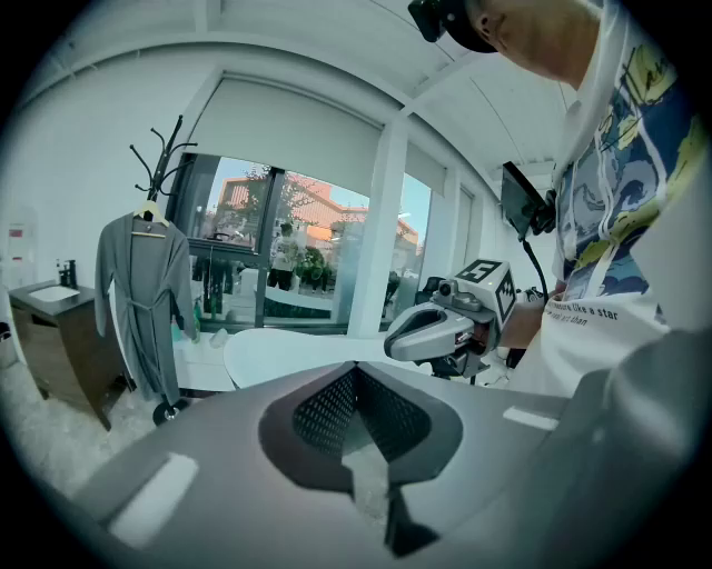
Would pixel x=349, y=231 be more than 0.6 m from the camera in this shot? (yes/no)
Yes.
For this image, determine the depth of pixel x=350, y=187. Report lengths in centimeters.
127.4 cm.
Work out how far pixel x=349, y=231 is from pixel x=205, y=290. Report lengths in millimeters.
1307 mm.
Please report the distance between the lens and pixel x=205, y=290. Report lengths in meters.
1.019 m.
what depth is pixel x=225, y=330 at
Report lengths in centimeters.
98.8 cm.
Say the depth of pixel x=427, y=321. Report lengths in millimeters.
214 mm.
